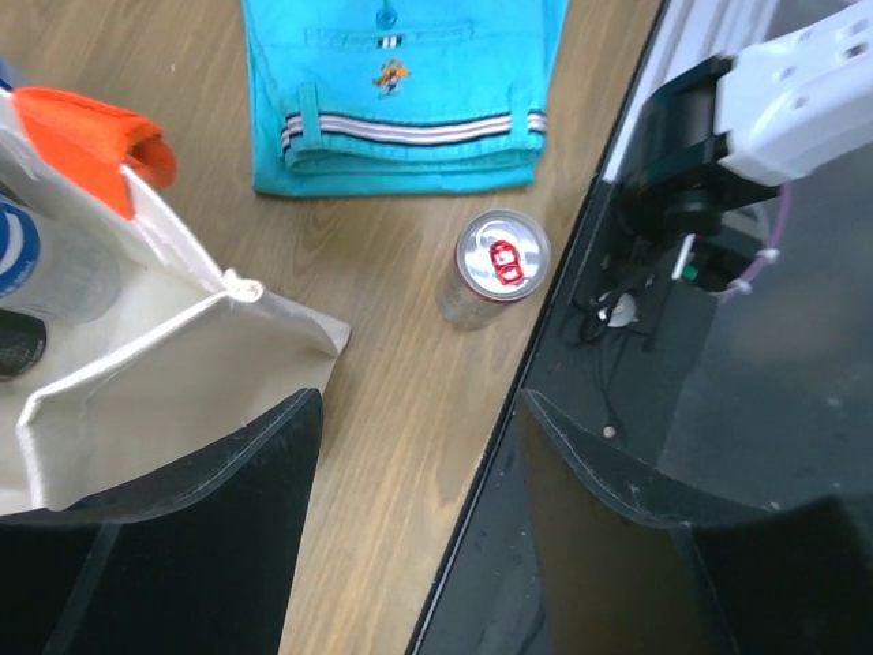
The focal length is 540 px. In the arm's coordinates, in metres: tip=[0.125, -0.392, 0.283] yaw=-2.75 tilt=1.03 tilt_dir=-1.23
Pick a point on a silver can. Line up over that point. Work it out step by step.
Silver can: pixel (501, 262)
Where the gripper would land: (405, 409)
Offset right in the image ≈ 0.050 m
Offset up in the image ≈ 0.078 m
Image right, in the arm's axes = (cos(yaw), sin(yaw)) = (cos(-2.75), sin(-2.75)) = (-0.924, -0.382)
Image up, in the arm's axes = (-sin(yaw), cos(yaw)) = (0.382, -0.924)
Move = offset right × image right + offset up × image up = 0.050 × (-0.924, -0.382) + 0.078 × (0.382, -0.924) = (-0.016, -0.091) m
New position = tip + move = (0.125, -0.392) + (-0.016, -0.091) = (0.109, -0.483) m
Length of the move = √((-0.016)² + (-0.091)²) = 0.092 m
Lined up already (within 0.02 m)? 0.092 ≥ 0.02, so no
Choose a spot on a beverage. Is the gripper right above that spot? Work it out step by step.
Beverage: pixel (59, 276)
Where the gripper would land: (405, 409)
Offset right in the image ≈ -0.221 m
Offset up in the image ≈ 0.084 m
Image right, in the arm's axes = (cos(yaw), sin(yaw)) = (cos(-2.75), sin(-2.75)) = (-0.924, -0.382)
Image up, in the arm's axes = (-sin(yaw), cos(yaw)) = (0.382, -0.924)
Move = offset right × image right + offset up × image up = -0.221 × (-0.924, -0.382) + 0.084 × (0.382, -0.924) = (0.236, 0.007) m
New position = tip + move = (0.125, -0.392) + (0.236, 0.007) = (0.361, -0.385) m
Length of the move = √(0.236² + 0.007²) = 0.236 m
Lined up (within 0.02 m)? 0.236 ≥ 0.02, so no
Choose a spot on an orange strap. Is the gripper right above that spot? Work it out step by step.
Orange strap: pixel (79, 135)
Where the gripper would land: (405, 409)
Offset right in the image ≈ -0.105 m
Offset up in the image ≈ 0.081 m
Image right, in the arm's axes = (cos(yaw), sin(yaw)) = (cos(-2.75), sin(-2.75)) = (-0.924, -0.382)
Image up, in the arm's axes = (-sin(yaw), cos(yaw)) = (0.382, -0.924)
Move = offset right × image right + offset up × image up = -0.105 × (-0.924, -0.382) + 0.081 × (0.382, -0.924) = (0.128, -0.035) m
New position = tip + move = (0.125, -0.392) + (0.128, -0.035) = (0.253, -0.427) m
Length of the move = √(0.128² + (-0.035)²) = 0.133 m
Lined up (within 0.02 m)? 0.133 ≥ 0.02, so no
